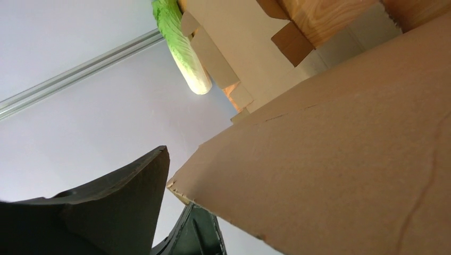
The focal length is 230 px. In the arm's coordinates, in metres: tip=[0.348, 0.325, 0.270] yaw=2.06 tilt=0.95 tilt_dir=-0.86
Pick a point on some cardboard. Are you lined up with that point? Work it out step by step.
Cardboard: pixel (290, 183)
Spot straight below the gripper: (426, 10)
Error right in the image ~ 0.047 m (measured parallel to the ground, though from here the point appears left of the landing spot)
Error up in the image ~ 0.056 m (measured parallel to the ground, though from here the point appears below the landing spot)
Image right, in the arm's axes = (cos(yaw), sin(yaw)) = (cos(2.06), sin(2.06)) = (-0.470, 0.883)
Image up, in the arm's axes = (-sin(yaw), cos(yaw)) = (-0.883, -0.470)
Move = error right * image right + error up * image up = 0.047 * (-0.470, 0.883) + 0.056 * (-0.883, -0.470) = (-0.072, 0.015) m
Target = tip + move = (0.348, 0.325) + (-0.072, 0.015) = (0.276, 0.340) m
Distance to move = sqrt((-0.072)**2 + 0.015**2) = 0.074 m
Lined up (within 0.02 m)? 0.074 >= 0.02, so no
